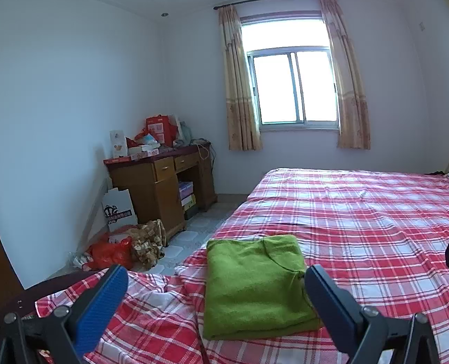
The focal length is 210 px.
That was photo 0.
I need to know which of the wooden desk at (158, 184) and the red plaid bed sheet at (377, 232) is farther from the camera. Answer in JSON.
{"result": "wooden desk"}
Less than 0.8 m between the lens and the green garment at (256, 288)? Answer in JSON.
{"result": true}
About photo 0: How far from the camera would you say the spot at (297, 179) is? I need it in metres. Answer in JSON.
{"result_m": 1.23}
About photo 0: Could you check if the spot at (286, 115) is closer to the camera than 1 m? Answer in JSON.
{"result": false}
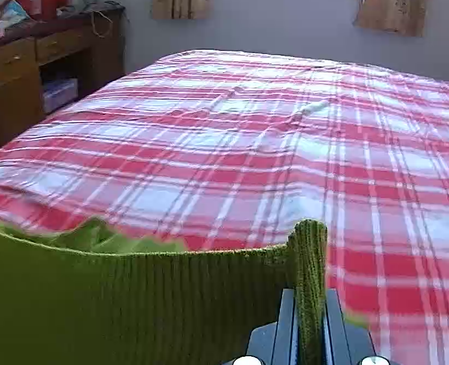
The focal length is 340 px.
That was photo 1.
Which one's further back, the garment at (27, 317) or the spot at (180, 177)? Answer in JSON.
{"result": "spot at (180, 177)"}
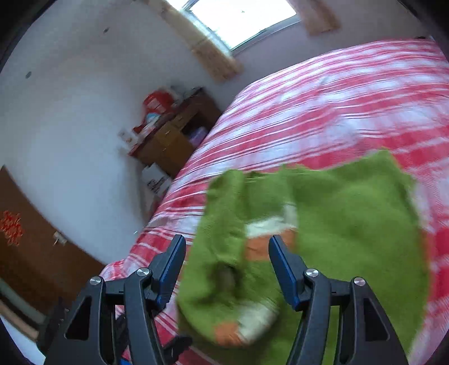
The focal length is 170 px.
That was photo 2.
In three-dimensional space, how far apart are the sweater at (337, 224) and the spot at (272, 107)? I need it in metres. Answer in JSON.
{"result_m": 0.45}
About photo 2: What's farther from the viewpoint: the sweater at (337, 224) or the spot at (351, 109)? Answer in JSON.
{"result": "spot at (351, 109)"}
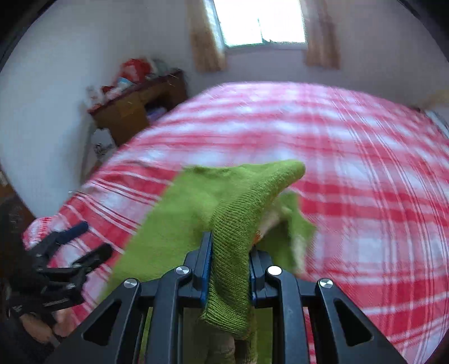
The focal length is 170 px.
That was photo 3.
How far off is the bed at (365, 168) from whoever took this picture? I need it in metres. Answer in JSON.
{"result_m": 0.23}
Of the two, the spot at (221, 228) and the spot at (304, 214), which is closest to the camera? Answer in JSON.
{"result": "spot at (221, 228)"}
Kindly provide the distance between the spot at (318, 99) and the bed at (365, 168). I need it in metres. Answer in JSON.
{"result_m": 0.49}
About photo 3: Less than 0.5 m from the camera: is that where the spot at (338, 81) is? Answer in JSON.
{"result": false}
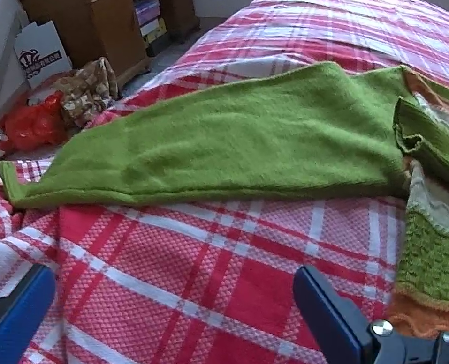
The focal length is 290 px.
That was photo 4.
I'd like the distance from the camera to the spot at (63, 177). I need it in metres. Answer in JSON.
{"result_m": 0.18}
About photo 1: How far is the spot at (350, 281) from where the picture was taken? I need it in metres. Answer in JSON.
{"result_m": 0.23}
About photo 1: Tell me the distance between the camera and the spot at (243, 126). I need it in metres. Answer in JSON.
{"result_m": 0.51}
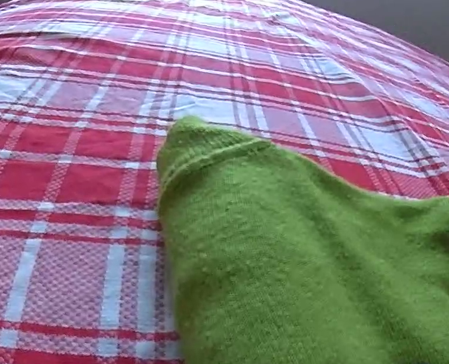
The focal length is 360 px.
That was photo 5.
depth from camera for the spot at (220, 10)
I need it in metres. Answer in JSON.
{"result_m": 0.61}
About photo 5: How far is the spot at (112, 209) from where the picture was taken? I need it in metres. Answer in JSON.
{"result_m": 0.16}
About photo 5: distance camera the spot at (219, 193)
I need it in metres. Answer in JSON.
{"result_m": 0.14}
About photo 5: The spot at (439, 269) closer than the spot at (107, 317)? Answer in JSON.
{"result": false}
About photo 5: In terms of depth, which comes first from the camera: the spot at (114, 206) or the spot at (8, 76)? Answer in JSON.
{"result": "spot at (114, 206)"}
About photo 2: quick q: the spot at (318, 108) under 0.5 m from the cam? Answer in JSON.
{"result": true}
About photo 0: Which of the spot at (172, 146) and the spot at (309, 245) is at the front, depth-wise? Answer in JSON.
{"result": "spot at (309, 245)"}
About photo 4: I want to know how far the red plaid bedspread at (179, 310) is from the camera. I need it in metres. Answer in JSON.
{"result_m": 0.13}
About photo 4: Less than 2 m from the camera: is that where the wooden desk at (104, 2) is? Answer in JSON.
{"result": true}
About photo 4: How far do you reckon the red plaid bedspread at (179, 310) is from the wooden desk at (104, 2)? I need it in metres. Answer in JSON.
{"result_m": 1.46}
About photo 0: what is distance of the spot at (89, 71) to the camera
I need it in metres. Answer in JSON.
{"result_m": 1.47}
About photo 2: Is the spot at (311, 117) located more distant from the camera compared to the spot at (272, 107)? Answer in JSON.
{"result": false}
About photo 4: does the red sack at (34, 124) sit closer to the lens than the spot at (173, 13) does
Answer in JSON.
{"result": true}
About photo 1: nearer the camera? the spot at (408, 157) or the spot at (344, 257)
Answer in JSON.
{"result": "spot at (344, 257)"}
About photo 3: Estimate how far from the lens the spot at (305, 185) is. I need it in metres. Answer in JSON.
{"result_m": 0.23}
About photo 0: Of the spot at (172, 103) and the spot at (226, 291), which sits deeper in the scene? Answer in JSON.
{"result": "spot at (172, 103)"}
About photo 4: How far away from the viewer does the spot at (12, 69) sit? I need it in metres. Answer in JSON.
{"result_m": 1.19}
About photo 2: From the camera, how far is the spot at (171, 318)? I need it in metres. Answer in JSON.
{"result_m": 0.20}
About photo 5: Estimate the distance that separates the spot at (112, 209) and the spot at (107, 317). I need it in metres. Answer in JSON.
{"result_m": 0.05}
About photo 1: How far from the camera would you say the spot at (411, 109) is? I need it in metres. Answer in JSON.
{"result_m": 0.61}
